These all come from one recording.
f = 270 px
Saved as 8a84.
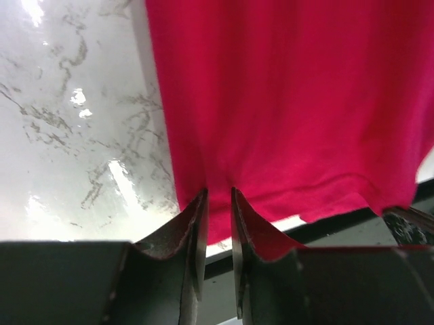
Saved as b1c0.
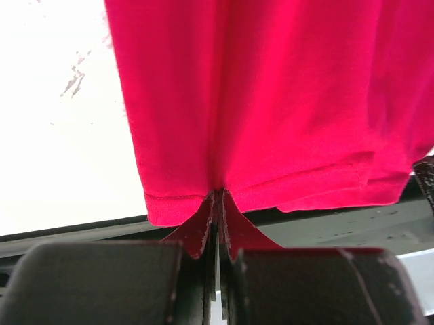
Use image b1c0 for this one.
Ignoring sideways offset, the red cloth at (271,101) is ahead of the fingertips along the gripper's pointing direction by two centimetres.
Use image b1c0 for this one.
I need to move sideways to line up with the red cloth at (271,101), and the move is three centimetres to the right.
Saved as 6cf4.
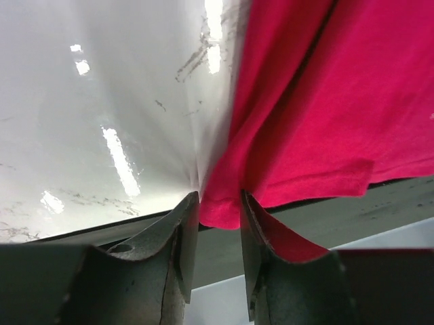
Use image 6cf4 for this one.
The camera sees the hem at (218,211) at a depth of sixteen centimetres.
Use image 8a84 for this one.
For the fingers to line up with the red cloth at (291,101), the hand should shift four centimetres to the right.
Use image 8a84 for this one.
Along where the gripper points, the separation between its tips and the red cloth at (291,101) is two centimetres.
